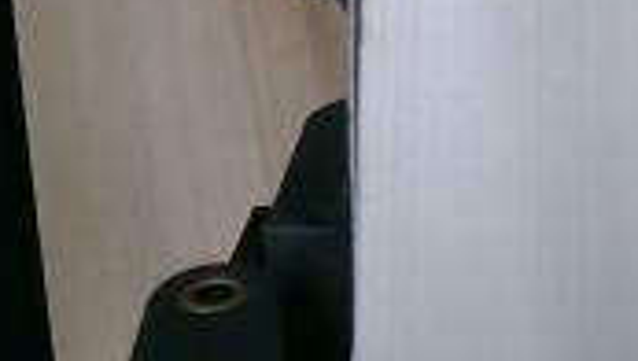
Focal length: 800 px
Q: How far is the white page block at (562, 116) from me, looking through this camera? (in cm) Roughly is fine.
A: The depth is 7 cm.
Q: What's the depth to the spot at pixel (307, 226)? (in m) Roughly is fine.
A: The depth is 0.08 m.
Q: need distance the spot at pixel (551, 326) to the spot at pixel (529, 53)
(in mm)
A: Just about 24 mm.
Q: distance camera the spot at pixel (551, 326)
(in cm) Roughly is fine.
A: Its depth is about 7 cm.
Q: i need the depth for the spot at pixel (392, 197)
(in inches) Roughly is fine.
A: The depth is 3 in.
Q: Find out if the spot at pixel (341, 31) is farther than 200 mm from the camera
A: yes
